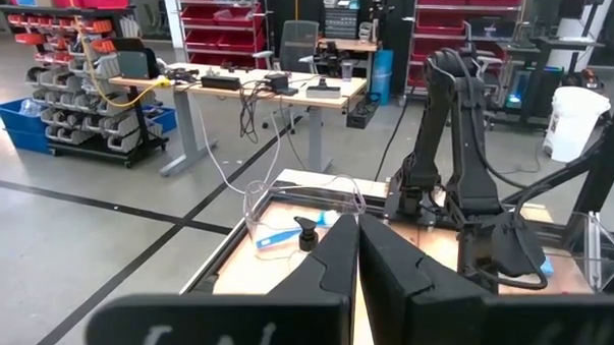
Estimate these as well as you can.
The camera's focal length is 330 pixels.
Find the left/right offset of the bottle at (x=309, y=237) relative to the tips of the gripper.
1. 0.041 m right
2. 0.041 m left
2
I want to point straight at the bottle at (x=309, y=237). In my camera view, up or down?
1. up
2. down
2
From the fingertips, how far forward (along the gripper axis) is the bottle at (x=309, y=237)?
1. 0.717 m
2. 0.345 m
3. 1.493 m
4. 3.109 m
2
